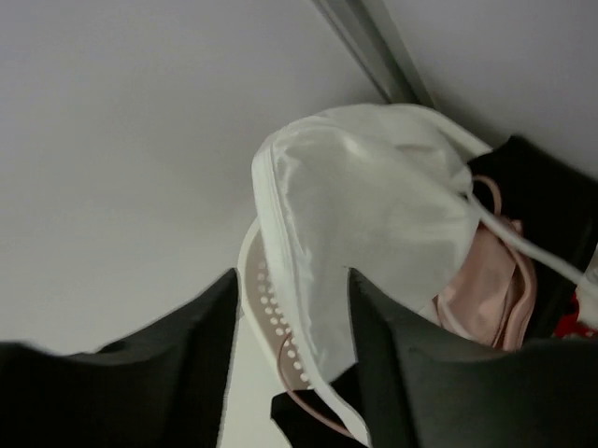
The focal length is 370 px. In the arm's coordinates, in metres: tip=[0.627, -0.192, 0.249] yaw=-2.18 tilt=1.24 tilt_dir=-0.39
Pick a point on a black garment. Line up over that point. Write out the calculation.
Black garment: pixel (551, 187)
Going straight down, the gripper lands at: (336, 286)
Gap right in the image: about 0.102 m
Gap up in the image: about 0.059 m
Image right, in the arm's axes = (cos(yaw), sin(yaw)) = (cos(-2.18), sin(-2.18)) = (-0.572, -0.820)
Image up, in the arm's axes = (-sin(yaw), cos(yaw)) = (0.820, -0.572)
Move = gap right * image right + gap up * image up = 0.102 * (-0.572, -0.820) + 0.059 * (0.820, -0.572) = (-0.010, -0.117) m
New position = tip + move = (0.627, -0.192) + (-0.010, -0.117) = (0.617, -0.309) m
Length of the move = sqrt((-0.010)^2 + (-0.117)^2) = 0.117 m
Lined up before moving (within 0.02 m)? 0.117 >= 0.02, so no
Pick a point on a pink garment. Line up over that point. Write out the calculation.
Pink garment: pixel (486, 289)
Going straight down, the gripper lands at: (336, 286)
Gap right in the image: about 0.059 m
Gap up in the image: about 0.002 m
Image right, in the arm's axes = (cos(yaw), sin(yaw)) = (cos(-2.18), sin(-2.18)) = (-0.572, -0.820)
Image up, in the arm's axes = (-sin(yaw), cos(yaw)) = (0.820, -0.572)
Move = gap right * image right + gap up * image up = 0.059 * (-0.572, -0.820) + 0.002 * (0.820, -0.572) = (-0.032, -0.050) m
New position = tip + move = (0.627, -0.192) + (-0.032, -0.050) = (0.595, -0.242) m
Length of the move = sqrt((-0.032)^2 + (-0.050)^2) = 0.059 m
Lined up before moving (within 0.02 m)? 0.059 >= 0.02, so no
